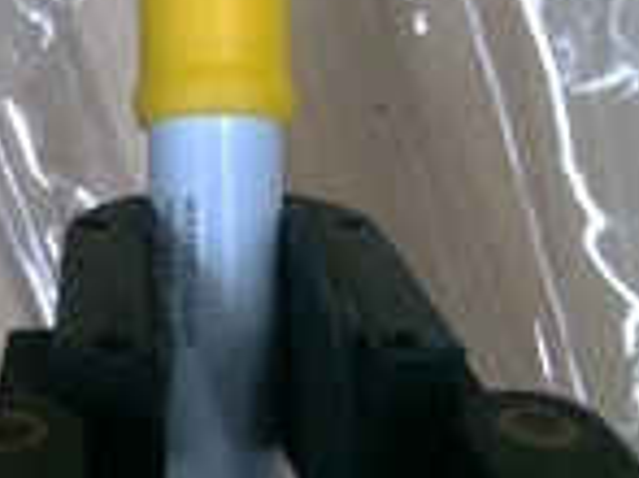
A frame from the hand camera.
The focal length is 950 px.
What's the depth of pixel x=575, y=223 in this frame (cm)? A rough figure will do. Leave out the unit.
19

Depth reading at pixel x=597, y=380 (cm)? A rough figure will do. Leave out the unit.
20

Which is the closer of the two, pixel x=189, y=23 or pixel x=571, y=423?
pixel x=571, y=423

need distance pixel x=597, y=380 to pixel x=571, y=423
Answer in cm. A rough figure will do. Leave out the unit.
13

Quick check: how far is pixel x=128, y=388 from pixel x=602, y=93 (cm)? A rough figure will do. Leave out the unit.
14

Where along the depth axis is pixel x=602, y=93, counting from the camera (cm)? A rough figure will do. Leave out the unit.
19

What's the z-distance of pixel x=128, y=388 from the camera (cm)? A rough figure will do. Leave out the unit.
7

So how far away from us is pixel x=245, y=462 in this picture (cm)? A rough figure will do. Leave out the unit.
10

